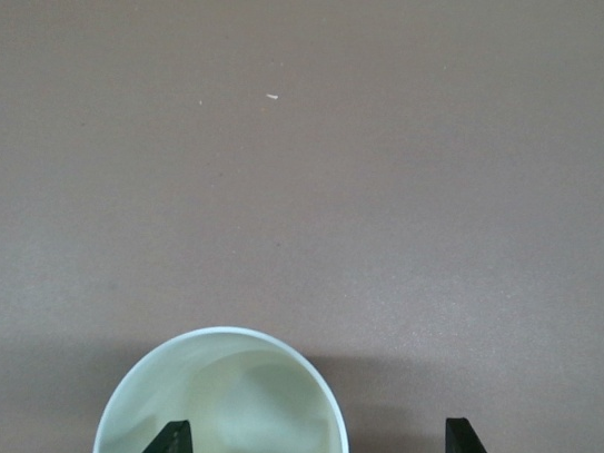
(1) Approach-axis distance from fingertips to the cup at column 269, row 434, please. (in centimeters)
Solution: Estimated 3.3 centimeters.
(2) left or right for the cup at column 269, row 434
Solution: Looks like left.
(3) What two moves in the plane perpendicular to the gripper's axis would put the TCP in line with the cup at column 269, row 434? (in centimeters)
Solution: Move 2.5 centimeters to the left and 2.1 centimeters down.
